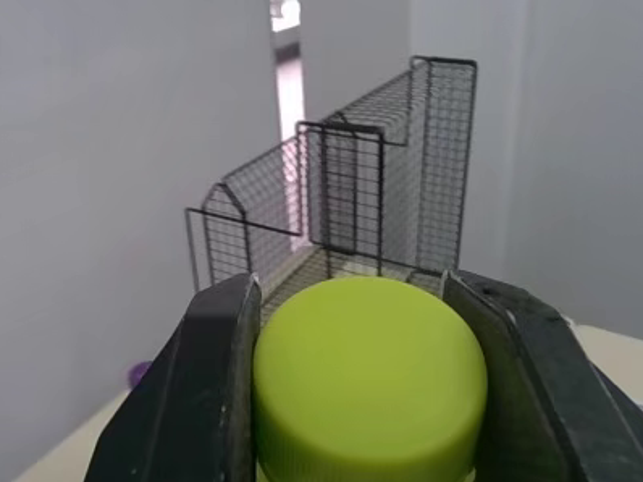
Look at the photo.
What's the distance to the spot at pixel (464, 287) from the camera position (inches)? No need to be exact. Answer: About 4 in from the camera.
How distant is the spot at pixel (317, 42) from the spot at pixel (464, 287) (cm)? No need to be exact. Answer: My estimate is 101 cm.
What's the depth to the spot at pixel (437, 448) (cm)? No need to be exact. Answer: Estimated at 7 cm.
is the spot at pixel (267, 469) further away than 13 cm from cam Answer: No.
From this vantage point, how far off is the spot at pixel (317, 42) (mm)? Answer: 1042 mm, roughly.
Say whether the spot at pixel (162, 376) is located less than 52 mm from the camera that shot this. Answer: No.
